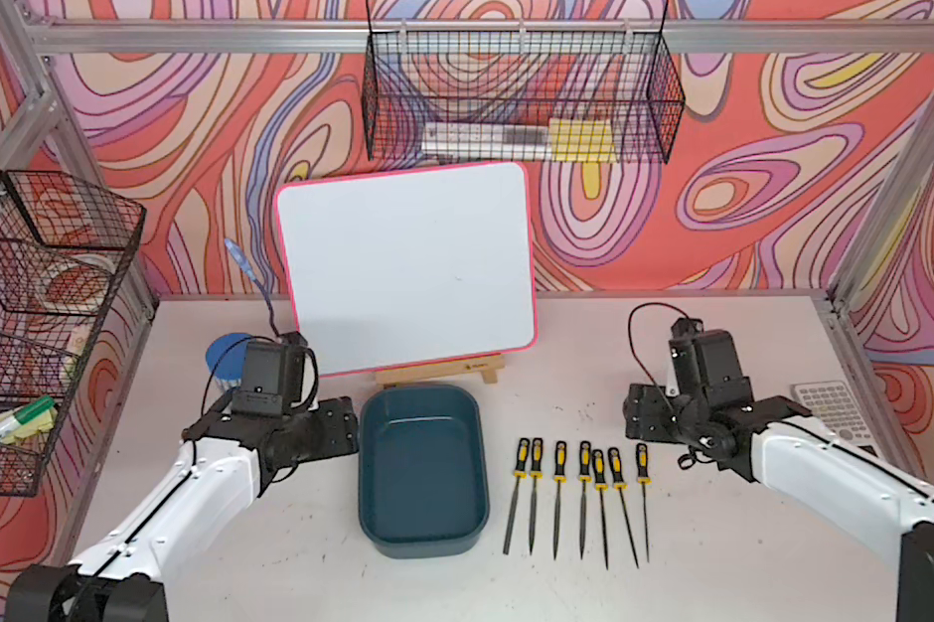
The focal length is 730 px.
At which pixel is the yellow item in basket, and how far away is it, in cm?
(564, 134), 92.3 cm
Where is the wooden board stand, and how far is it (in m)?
(489, 368), 1.085 m
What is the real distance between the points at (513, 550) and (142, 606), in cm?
56.9
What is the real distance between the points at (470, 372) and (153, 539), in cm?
63.1
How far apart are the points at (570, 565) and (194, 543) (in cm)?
53.0
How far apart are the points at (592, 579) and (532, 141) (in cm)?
53.8
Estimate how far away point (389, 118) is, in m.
1.02
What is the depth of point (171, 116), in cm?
101.0
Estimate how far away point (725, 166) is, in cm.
108.5
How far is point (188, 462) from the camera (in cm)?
58.7
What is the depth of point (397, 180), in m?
0.99
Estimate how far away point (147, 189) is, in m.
1.10
